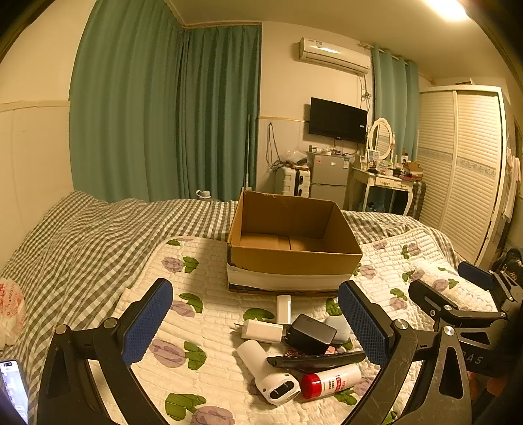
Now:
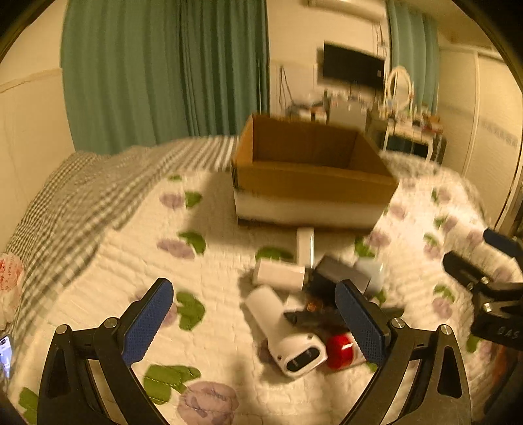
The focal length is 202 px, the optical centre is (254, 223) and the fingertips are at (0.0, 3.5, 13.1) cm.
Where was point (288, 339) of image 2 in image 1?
[270, 376]
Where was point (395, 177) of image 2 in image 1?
[363, 246]
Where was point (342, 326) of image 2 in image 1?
[313, 367]
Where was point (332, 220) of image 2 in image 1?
[306, 287]
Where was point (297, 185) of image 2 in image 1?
[277, 262]
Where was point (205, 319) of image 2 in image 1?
[206, 362]
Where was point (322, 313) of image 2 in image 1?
[297, 358]
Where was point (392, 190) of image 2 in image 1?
[359, 259]
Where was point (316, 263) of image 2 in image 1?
[292, 320]
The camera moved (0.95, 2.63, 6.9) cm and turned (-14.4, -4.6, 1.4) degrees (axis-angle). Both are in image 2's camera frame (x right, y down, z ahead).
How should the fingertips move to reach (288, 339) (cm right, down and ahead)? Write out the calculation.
Match in image 1: (270, 376)
Lens distortion: too large to triangulate
Estimated depth ~ 15.1 cm
Right of the camera ~ 2.9 cm
Down from the camera ~ 9.9 cm
Offset = (right, down, depth) - fingertips = (2.9, 9.9, 15.1) - (0.0, 3.5, 13.1) = (2.9, 6.4, 2.0) cm
Would the fingertips close on that exact spot? no
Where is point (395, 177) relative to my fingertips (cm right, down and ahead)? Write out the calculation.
Match in image 1: (363, 246)
Lens distortion: too large to triangulate
Estimated depth ~ 22.4 cm
Right of the camera ~ 19.5 cm
Down from the camera ~ -6.4 cm
Offset = (right, down, depth) - fingertips = (19.5, -6.4, 22.4) - (0.0, 3.5, 13.1) = (19.5, -9.9, 9.3) cm
Would the fingertips close on that exact spot? no
